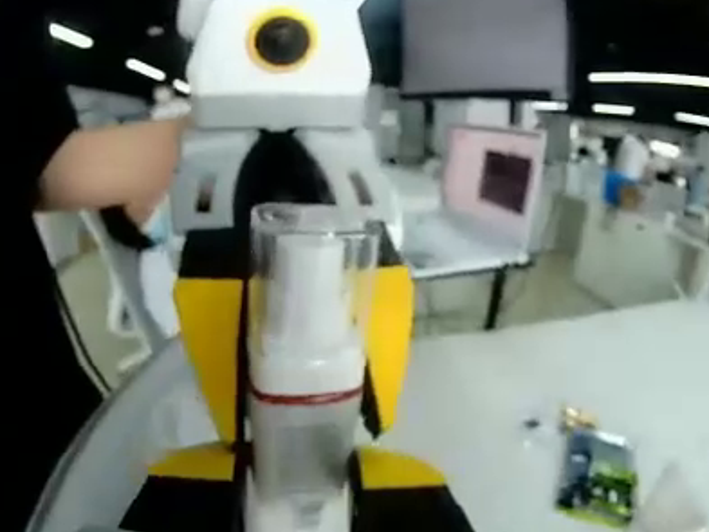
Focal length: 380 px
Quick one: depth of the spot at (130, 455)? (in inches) ~7.9 in.
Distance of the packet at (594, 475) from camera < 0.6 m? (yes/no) Yes.
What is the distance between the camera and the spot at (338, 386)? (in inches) ~3.4 in.
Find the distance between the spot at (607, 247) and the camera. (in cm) ~244.6 cm.
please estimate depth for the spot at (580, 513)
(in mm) ~301 mm.
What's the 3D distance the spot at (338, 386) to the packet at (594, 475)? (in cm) ~45.7 cm.
